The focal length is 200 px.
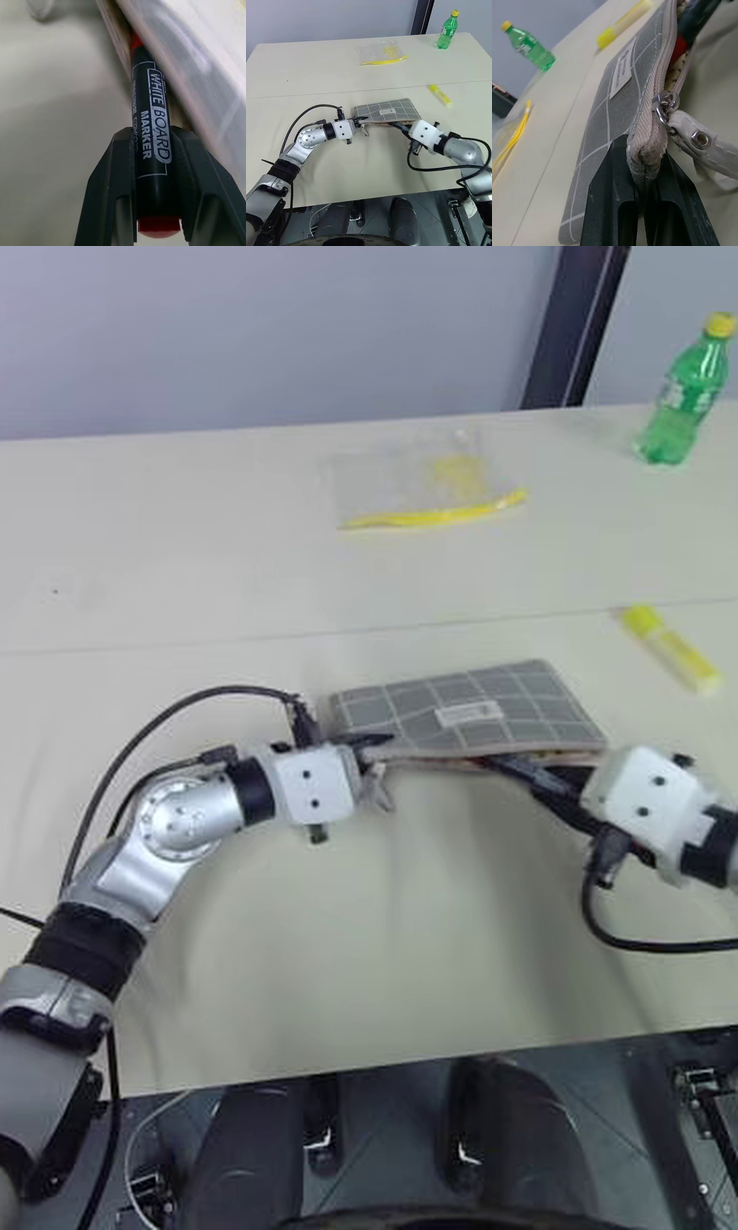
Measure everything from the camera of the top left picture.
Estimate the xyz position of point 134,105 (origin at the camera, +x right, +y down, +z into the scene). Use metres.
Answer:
(0.006, -0.009, 0.100)

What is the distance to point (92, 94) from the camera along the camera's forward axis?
0.463 ft

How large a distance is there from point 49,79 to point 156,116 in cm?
8.2

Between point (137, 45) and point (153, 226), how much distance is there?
0.313 ft

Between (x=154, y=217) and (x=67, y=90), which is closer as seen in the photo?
(x=154, y=217)

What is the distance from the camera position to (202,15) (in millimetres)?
306

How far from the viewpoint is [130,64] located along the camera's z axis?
4.87 inches

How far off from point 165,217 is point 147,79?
6.5cm

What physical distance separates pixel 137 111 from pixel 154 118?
0.010 m

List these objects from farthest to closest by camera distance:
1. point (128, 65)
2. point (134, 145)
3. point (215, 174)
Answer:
point (128, 65) → point (134, 145) → point (215, 174)

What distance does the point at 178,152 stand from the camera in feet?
0.245

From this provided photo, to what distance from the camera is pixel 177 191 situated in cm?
7.2

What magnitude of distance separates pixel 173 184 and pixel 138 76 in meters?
0.059

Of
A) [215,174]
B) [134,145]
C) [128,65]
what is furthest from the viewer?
[128,65]

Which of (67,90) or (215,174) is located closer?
(215,174)

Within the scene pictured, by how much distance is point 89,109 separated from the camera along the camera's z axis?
0.135m

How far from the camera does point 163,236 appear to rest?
2.81 inches

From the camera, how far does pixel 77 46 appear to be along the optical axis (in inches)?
6.08

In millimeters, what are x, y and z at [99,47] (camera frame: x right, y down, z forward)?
(-19, -60, 161)

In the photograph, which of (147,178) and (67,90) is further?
(67,90)

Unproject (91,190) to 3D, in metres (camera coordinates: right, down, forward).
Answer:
(-0.010, 0.021, 0.062)

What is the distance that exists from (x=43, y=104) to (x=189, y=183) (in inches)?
3.91

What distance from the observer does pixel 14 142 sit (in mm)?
110
